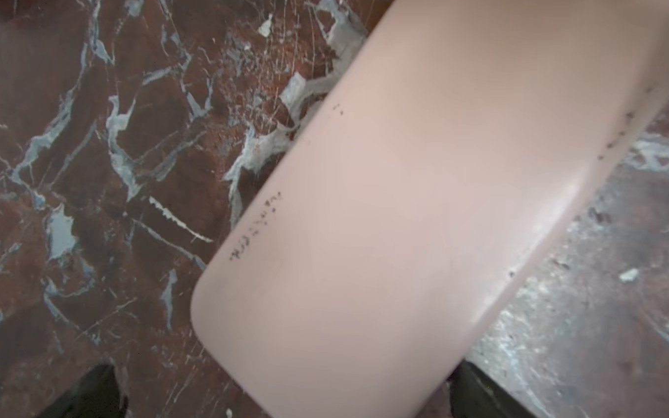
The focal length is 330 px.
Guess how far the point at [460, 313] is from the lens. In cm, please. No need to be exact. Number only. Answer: 9
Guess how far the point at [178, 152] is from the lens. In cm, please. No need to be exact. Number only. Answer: 13
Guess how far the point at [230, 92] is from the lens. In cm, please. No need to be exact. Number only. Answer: 13
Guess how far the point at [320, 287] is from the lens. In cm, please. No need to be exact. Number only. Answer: 9
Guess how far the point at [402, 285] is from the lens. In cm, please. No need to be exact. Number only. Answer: 9
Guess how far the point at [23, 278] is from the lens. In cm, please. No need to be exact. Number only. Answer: 13
